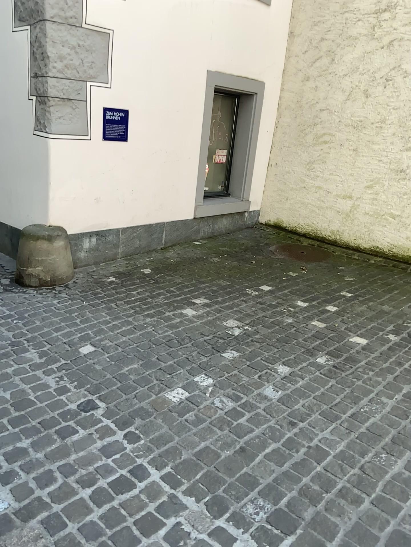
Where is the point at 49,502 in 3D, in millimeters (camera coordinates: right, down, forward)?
(-586, 860, 1703)

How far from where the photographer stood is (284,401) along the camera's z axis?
2369mm

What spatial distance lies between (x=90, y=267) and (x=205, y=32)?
272 centimetres

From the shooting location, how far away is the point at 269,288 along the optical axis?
13.2ft

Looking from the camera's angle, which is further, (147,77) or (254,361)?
(147,77)

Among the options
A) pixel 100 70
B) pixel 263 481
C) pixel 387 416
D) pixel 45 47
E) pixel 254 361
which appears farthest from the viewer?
pixel 100 70

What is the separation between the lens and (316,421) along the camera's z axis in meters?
2.22

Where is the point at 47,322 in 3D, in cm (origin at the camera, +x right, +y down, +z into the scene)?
(-110, 35, 317)

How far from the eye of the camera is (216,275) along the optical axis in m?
4.27

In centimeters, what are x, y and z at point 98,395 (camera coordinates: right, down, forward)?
(-56, 64, 237)

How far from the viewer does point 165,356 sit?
9.09 feet

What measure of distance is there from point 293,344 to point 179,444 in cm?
123

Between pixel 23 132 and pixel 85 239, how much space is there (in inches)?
44.6

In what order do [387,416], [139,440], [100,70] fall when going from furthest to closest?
[100,70], [387,416], [139,440]

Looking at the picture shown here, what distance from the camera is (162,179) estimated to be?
4.73m

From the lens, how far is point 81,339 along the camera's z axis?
9.66 ft

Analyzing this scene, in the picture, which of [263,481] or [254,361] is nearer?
[263,481]

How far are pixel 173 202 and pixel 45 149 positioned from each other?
5.08ft

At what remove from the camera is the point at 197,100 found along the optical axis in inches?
189

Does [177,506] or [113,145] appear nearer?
[177,506]

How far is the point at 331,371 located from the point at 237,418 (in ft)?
2.46

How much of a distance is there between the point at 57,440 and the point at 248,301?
2.02 m

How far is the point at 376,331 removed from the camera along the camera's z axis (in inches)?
128
